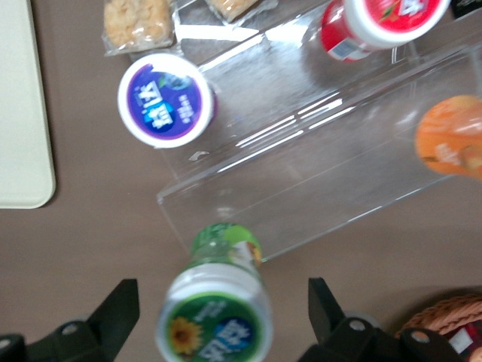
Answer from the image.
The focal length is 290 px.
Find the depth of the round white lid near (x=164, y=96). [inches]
I'd estimate 6.6 in.
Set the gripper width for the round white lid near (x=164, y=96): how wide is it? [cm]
Maybe 5.4 cm.
